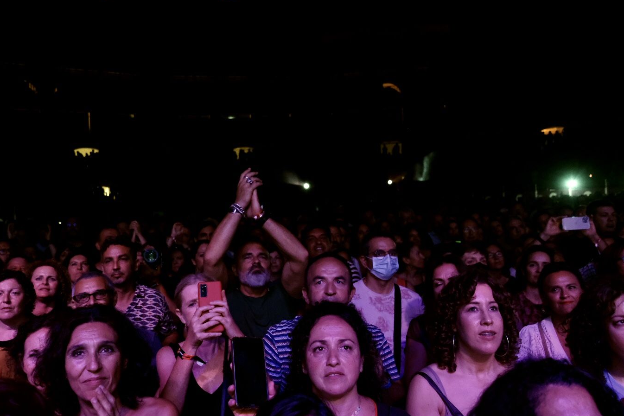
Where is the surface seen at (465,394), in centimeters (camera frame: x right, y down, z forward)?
(73, 89, 266)

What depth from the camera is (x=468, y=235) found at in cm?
756

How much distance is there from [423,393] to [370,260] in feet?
5.43

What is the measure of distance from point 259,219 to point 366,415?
1.98m

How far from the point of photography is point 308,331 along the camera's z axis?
2499mm

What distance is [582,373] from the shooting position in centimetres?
190

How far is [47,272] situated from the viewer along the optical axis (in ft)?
14.1

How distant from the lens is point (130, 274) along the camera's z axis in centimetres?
483

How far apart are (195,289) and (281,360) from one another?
0.94 metres

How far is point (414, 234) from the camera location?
7.50 meters

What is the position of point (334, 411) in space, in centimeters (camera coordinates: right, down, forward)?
(9, 86, 232)

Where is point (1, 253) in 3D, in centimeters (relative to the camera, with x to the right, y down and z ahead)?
(-393, 58, 682)

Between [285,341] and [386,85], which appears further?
[386,85]

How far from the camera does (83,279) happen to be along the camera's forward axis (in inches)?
155

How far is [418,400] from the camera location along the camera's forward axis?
102 inches

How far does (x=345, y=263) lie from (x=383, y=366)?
1.02m

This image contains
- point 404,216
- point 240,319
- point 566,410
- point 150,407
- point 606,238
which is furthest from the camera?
point 404,216

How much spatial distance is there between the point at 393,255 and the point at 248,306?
1.14m

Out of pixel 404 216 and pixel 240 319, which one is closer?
pixel 240 319

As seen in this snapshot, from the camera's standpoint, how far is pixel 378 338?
284cm

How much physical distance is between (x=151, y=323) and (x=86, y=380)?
2.06 meters

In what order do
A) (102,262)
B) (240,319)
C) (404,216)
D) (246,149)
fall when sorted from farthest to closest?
(246,149), (404,216), (102,262), (240,319)

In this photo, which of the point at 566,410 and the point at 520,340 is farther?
the point at 520,340
